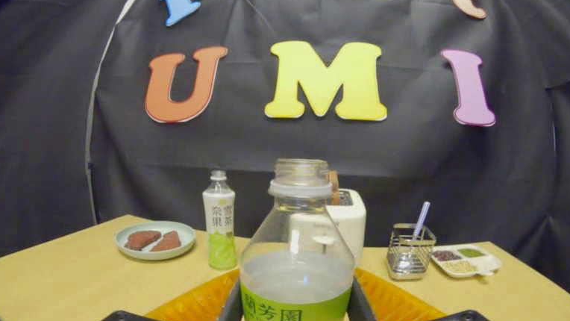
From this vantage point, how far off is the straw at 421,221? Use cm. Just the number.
43.1
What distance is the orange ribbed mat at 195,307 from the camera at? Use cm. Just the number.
8.1
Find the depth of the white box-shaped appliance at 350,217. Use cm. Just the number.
34.1
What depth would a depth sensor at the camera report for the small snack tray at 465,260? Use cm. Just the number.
36.8
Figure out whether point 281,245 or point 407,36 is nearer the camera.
point 281,245
